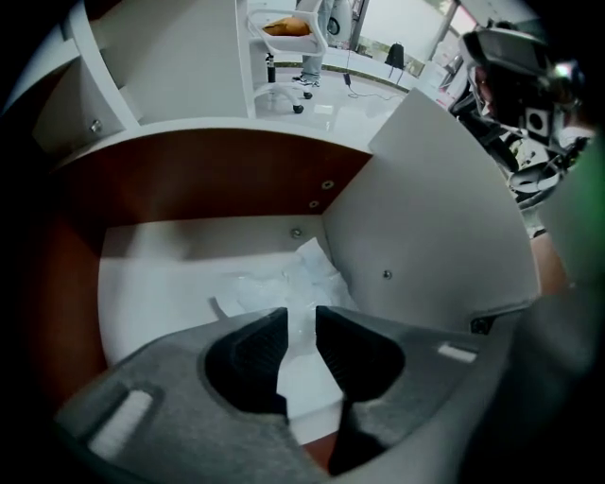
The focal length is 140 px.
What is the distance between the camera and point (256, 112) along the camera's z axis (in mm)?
644

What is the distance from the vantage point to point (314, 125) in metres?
0.648

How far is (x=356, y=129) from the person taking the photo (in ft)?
2.261

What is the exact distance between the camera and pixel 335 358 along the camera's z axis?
0.071 m

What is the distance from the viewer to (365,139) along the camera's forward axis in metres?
0.667

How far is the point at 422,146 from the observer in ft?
0.244

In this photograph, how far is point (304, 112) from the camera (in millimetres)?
691

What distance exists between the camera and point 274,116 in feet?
2.106
